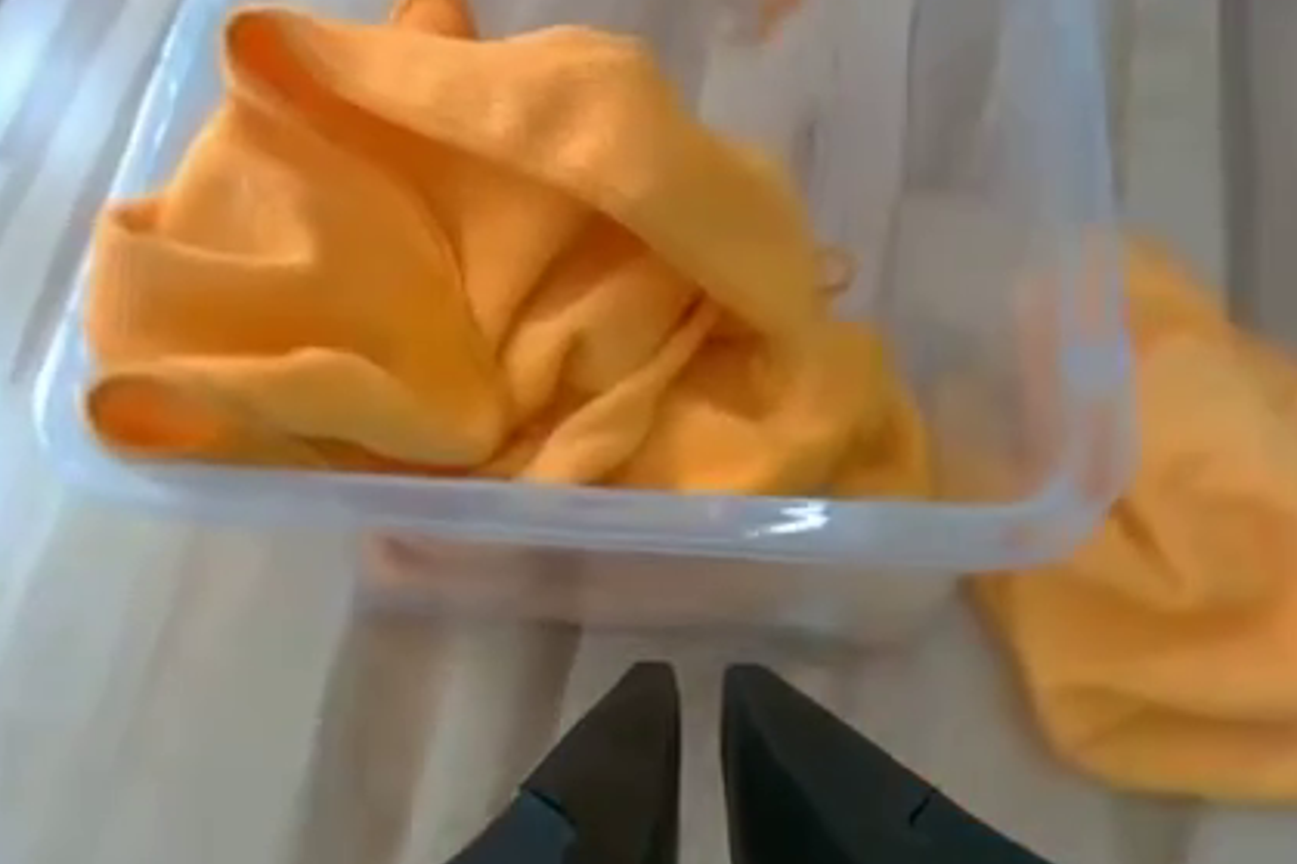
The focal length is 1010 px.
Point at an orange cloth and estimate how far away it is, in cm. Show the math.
Pixel: (462, 270)
Opposite edges: (111, 206), (813, 248)
Apparent size = sqrt((813 - 111)**2 + (248 - 206)**2) = 703 px
Actual size ~ 18.3 cm
Distance from the camera = focal length * actual size / apparent size = 1010 * 18.3 / 703 = 26.3 cm
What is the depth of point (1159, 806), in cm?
32.1
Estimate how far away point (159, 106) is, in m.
0.28
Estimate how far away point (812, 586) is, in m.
0.33
